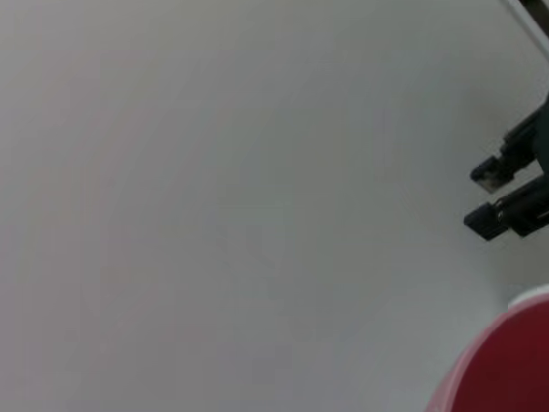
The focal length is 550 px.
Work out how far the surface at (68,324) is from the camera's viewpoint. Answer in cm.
37 cm
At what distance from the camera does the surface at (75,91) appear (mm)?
415 mm
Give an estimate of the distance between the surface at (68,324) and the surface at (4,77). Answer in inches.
7 in
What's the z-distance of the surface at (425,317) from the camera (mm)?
553 mm
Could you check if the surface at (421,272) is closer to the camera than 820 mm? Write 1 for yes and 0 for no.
1
